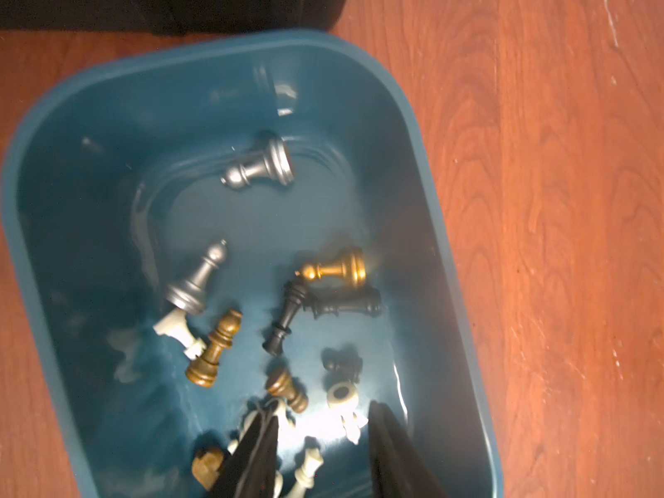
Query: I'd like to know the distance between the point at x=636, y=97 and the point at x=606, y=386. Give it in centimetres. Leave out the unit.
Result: 22
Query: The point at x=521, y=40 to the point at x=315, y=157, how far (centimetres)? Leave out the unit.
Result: 18
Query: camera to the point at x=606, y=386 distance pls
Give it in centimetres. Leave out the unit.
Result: 22
